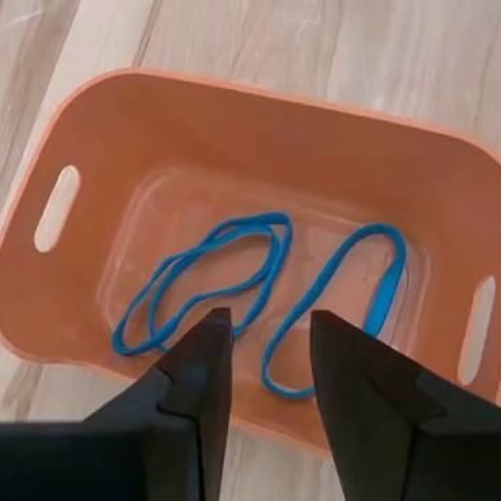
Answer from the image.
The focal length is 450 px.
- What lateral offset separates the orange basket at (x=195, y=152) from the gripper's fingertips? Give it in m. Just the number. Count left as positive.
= 0.025
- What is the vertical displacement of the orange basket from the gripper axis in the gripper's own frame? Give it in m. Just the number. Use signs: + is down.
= -0.029
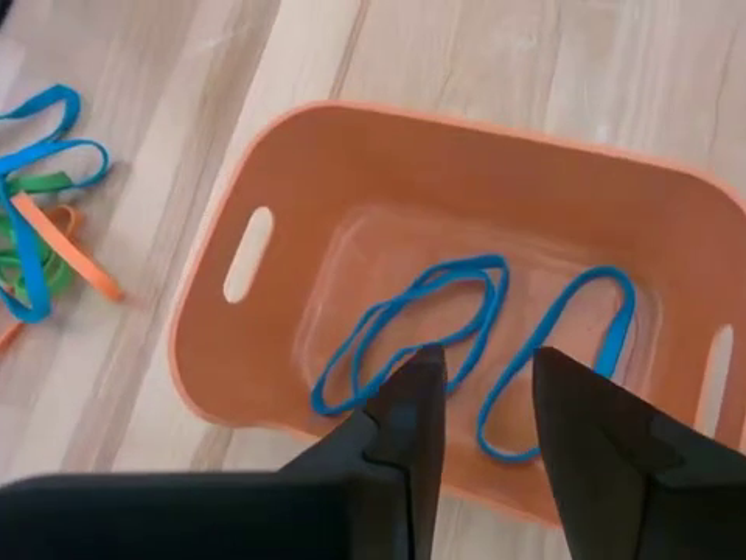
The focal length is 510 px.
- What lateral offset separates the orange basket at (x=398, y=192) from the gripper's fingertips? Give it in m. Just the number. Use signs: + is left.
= 0.028
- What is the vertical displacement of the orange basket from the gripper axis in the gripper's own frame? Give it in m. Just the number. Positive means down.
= -0.021
